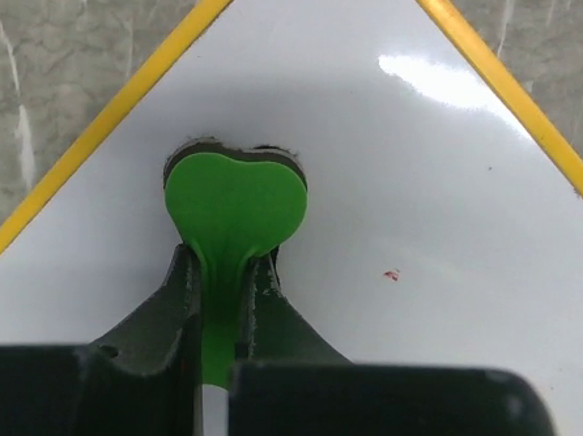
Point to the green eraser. x=233, y=196
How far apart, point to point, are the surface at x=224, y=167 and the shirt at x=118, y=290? No shirt in view, so I can't say.
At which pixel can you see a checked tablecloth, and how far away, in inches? I'd need a view that shows the checked tablecloth, and this one doesn't.
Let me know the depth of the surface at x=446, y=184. 6.1 in.
